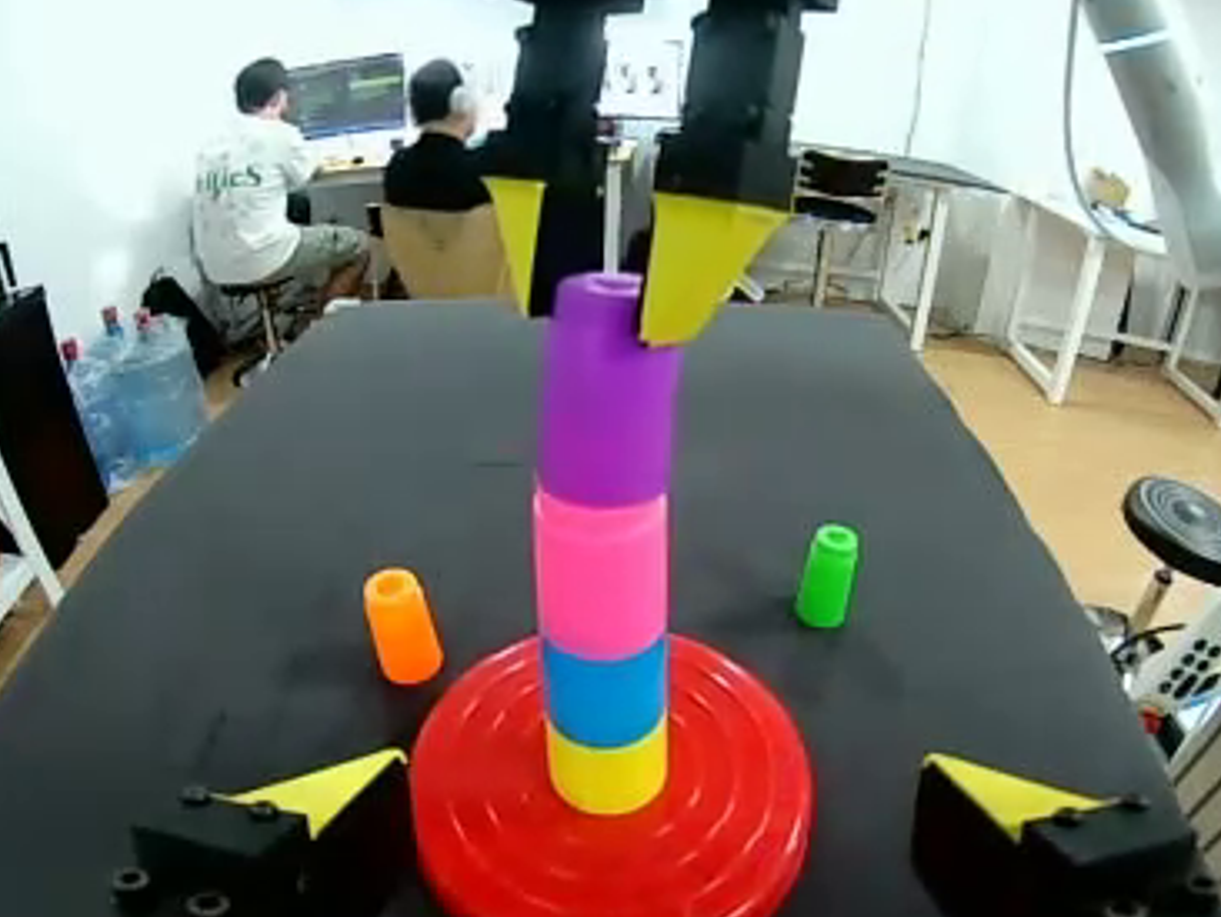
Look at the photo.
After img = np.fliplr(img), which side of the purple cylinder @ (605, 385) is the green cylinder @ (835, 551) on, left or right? left
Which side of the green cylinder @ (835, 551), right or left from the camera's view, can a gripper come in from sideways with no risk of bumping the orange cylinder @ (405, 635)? right
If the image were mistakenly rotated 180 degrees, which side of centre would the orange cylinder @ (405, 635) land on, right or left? right
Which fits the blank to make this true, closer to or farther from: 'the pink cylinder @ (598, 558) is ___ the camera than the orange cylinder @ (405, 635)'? closer to
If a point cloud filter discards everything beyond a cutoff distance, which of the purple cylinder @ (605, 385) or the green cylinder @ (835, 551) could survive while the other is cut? the purple cylinder
